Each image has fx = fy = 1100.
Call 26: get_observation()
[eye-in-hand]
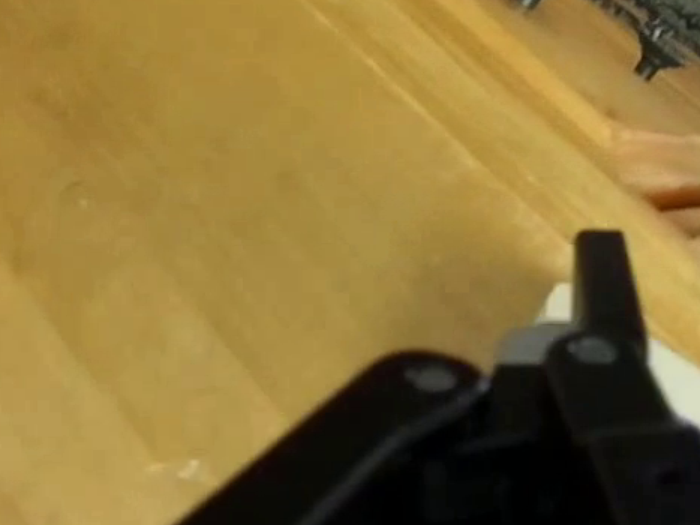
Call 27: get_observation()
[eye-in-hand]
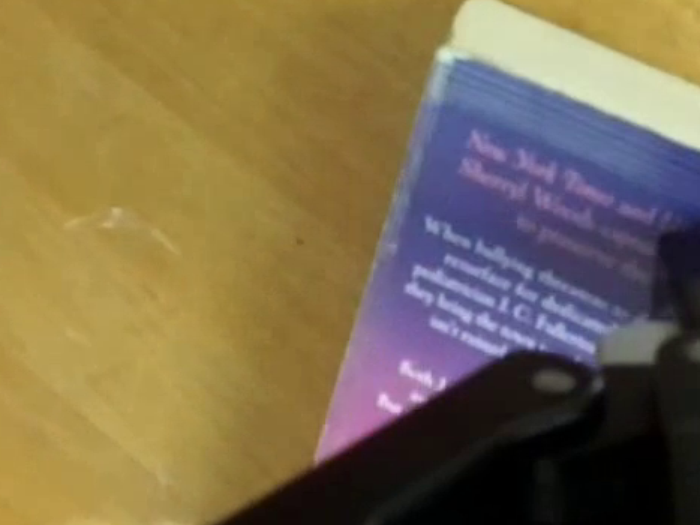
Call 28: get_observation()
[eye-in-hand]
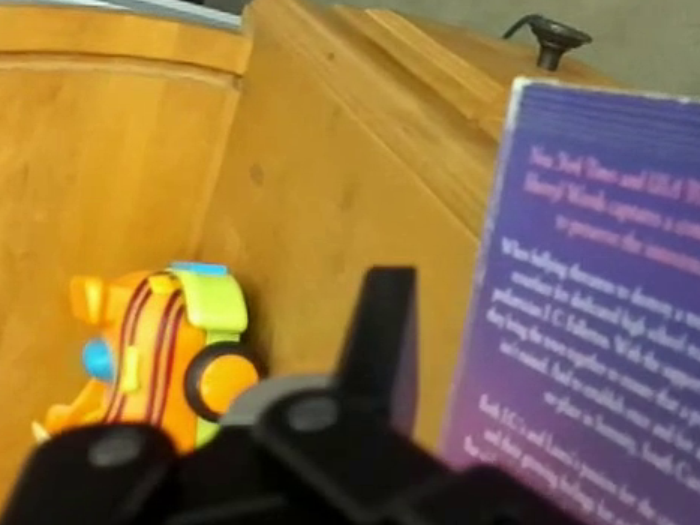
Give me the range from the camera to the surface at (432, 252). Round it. The depth is 30 centimetres.
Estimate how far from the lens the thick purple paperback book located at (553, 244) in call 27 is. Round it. It's 18 centimetres away.
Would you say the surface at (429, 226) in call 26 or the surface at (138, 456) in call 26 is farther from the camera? The surface at (138, 456) in call 26, it's more distant.
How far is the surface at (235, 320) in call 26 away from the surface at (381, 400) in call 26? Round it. roughly 18 centimetres
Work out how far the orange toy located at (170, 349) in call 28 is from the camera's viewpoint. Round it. Estimated at 41 centimetres.
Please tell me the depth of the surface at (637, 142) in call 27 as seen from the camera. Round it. Close to 17 centimetres.
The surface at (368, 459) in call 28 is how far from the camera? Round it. 11 centimetres from the camera.
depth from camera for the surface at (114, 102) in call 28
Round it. Roughly 50 centimetres from the viewpoint.
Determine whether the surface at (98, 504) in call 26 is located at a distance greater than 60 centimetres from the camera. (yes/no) No.
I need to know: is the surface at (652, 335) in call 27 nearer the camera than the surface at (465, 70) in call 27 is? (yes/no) Yes.
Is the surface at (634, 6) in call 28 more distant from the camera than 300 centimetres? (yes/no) No.
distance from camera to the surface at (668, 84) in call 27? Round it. About 18 centimetres.
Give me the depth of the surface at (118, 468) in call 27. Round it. That's 29 centimetres.
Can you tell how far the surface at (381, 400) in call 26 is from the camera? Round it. 12 centimetres from the camera.
